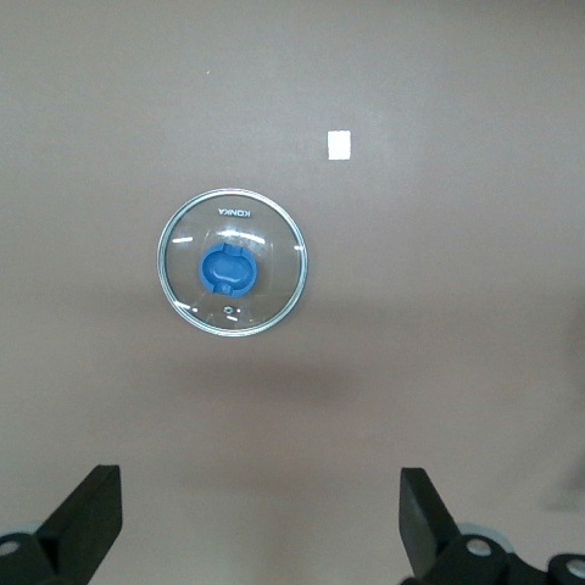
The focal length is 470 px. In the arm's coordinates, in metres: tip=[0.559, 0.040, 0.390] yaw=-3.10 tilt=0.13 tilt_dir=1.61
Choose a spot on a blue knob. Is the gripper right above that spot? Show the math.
Blue knob: pixel (228, 265)
Spot straight below the gripper: (283, 277)
Error right in the picture ≈ -0.059 m
Error up in the picture ≈ 0.021 m
Picture right, in the arm's axes = (cos(yaw), sin(yaw)) = (cos(-3.10), sin(-3.10)) = (-0.999, -0.042)
Picture up, in the arm's axes = (-sin(yaw), cos(yaw)) = (0.042, -0.999)
Move = error right * picture right + error up * picture up = -0.059 * (-0.999, -0.042) + 0.021 * (0.042, -0.999) = (0.060, -0.019) m
Target = tip + move = (0.559, 0.040) + (0.060, -0.019) = (0.619, 0.021) m
Length of the move = sqrt(0.060^2 + (-0.019)^2) = 0.063 m
Lined up (within 0.02 m)? 0.063 >= 0.02, so no
